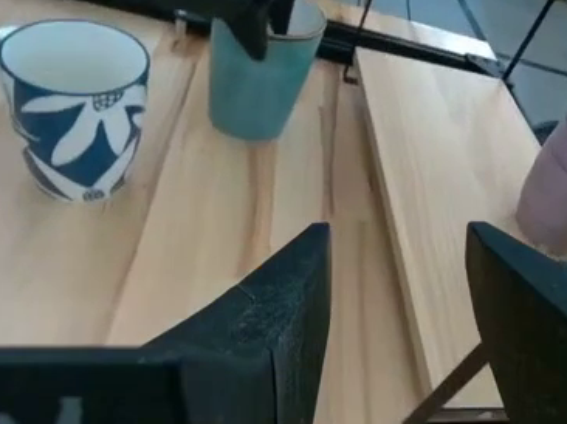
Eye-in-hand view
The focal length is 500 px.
Input: Suppose the teal mug at (x=256, y=87) is rotated so it points at the white patterned mug at (x=70, y=65). Does it then point right or left in the camera's view?
Output: Left
Input: If I tell you to grab whichever is farther right in the image, which do you take, the teal mug at (x=256, y=87) or the white patterned mug at (x=70, y=65)?
Output: The teal mug
